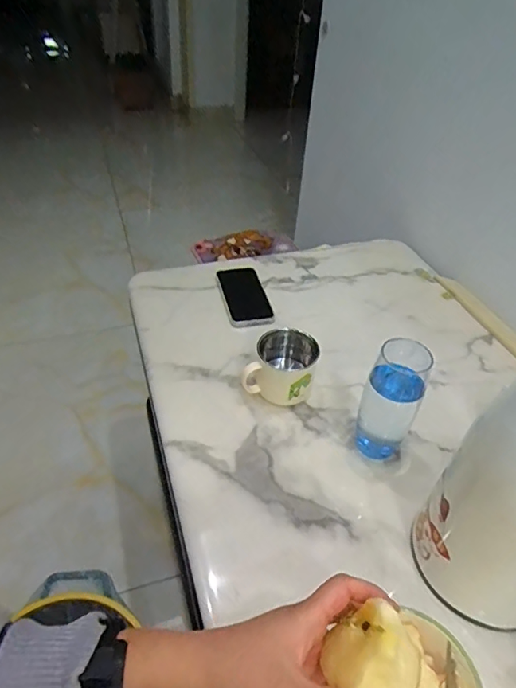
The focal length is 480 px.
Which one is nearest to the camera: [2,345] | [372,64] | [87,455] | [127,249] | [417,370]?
[417,370]

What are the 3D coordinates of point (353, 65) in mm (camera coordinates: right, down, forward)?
(257, -745, 1277)

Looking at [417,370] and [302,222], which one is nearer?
[417,370]

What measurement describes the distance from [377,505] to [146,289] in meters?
0.53

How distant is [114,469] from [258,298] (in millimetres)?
566

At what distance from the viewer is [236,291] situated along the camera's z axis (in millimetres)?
838

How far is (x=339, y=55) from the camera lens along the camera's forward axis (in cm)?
127.4

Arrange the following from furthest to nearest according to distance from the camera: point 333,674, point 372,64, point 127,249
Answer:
point 127,249 > point 372,64 > point 333,674

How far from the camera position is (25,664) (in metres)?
0.30

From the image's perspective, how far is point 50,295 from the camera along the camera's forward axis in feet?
5.26

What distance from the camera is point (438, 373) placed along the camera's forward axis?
72.2cm

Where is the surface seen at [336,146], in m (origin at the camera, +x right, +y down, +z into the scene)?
(0.230, -0.581, 1.400)

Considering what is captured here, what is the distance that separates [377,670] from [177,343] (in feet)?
1.73

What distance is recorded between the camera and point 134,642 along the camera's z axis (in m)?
0.32

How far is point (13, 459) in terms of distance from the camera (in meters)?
1.13

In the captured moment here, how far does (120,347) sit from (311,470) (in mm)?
938

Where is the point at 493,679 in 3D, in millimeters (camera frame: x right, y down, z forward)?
(211, 301, 428)

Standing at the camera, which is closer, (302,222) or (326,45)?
(326,45)

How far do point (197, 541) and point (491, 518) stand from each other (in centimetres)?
29.4

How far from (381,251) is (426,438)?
479mm

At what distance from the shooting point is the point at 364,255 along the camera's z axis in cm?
96.7

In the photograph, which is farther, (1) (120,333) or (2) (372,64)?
(1) (120,333)

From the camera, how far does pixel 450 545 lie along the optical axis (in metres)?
0.44
